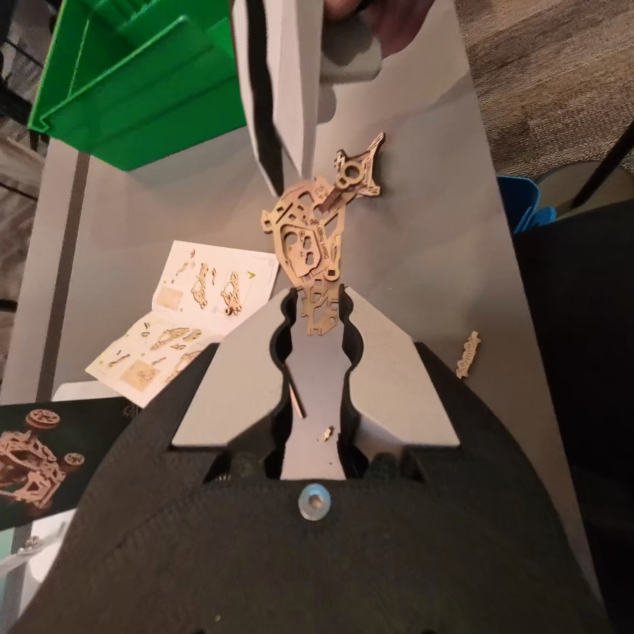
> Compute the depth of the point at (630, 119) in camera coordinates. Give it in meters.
It's 0.692m away.
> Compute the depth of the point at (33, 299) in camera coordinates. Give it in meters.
It's 0.471m away.
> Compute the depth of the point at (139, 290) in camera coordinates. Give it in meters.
It's 0.338m away.
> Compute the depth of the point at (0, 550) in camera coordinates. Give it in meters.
It's 0.371m away.
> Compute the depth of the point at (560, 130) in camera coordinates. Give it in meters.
It's 0.754m away.
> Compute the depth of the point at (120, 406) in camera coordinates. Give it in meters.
It's 0.269m away.
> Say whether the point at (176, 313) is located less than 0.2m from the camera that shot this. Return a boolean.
false
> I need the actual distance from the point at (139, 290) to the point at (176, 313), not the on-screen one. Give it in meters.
About 0.088m.
